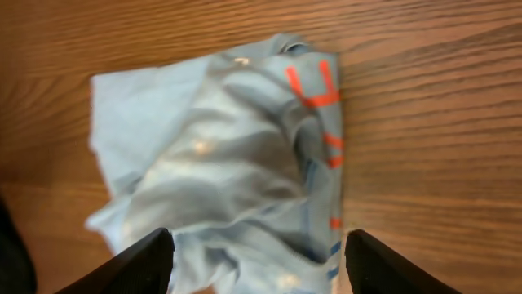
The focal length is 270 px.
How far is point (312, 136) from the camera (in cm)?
19.4
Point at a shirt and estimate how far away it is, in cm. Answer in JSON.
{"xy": [220, 155], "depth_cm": 18.3}
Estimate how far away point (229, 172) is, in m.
0.179
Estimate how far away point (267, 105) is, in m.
0.190
